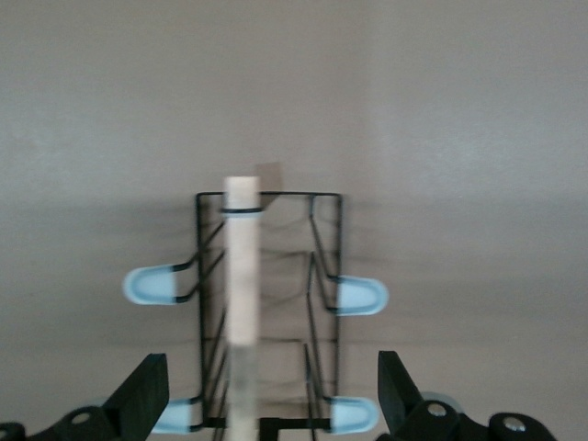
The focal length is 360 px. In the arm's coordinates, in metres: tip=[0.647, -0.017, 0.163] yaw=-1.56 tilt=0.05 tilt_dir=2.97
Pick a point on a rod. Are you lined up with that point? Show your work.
Rod: pixel (243, 304)
Spot straight below the gripper: (287, 268)
Offset right in the picture ≈ -0.015 m
Offset up in the picture ≈ 0.023 m (measured parallel to the ground, though from here the point appears below the landing spot)
Picture right, in the arm's axes = (cos(yaw), sin(yaw)) = (cos(-1.56), sin(-1.56)) = (0.011, -1.000)
Picture up, in the arm's axes = (-sin(yaw), cos(yaw)) = (1.000, 0.011)
Move = offset right * picture right + offset up * picture up = -0.015 * (0.011, -1.000) + 0.023 * (1.000, 0.011) = (0.023, 0.015) m
Goal = tip + move = (0.647, -0.017) + (0.023, 0.015) = (0.670, -0.002) m
Length of the move = sqrt(0.023^2 + 0.015^2) = 0.027 m
Lined up (within 0.02 m)? 0.027 >= 0.02, so no
